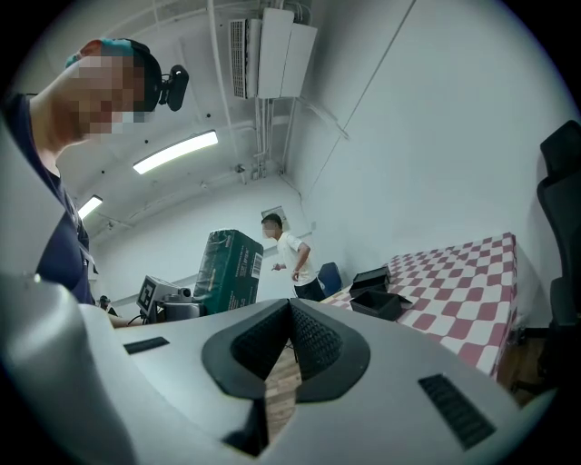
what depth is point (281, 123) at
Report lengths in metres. 2.01 m
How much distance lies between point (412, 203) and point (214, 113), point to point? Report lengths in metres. 2.63 m
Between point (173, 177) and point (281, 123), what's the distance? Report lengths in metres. 2.31 m
